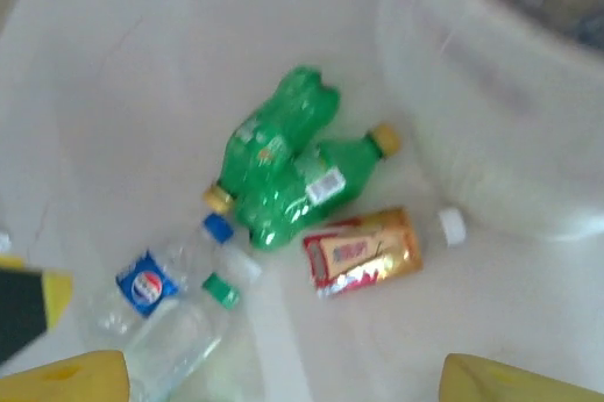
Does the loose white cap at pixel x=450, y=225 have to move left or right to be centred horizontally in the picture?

Left

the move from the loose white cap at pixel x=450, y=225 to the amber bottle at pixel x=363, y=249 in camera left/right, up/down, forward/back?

0.071 metres to the left / 0.019 metres down / 0.000 metres back

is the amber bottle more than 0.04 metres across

Yes

